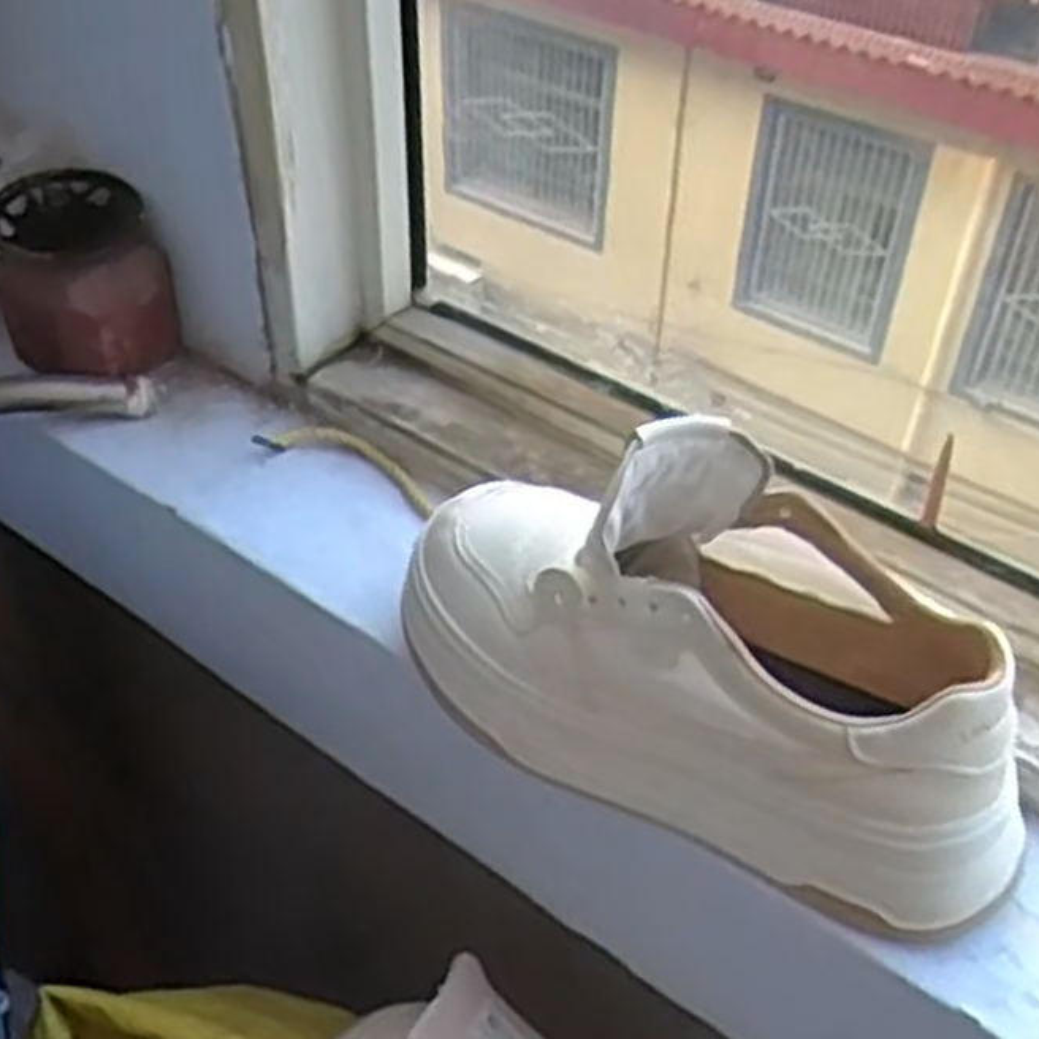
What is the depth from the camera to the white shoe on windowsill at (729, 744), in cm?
46.3
